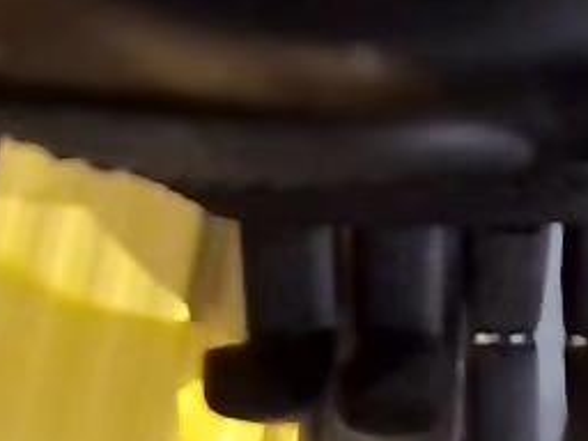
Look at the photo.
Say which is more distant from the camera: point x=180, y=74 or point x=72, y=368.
Point x=72, y=368.

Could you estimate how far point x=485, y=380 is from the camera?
125 mm.

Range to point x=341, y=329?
116 mm.

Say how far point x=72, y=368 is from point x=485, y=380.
70 mm.

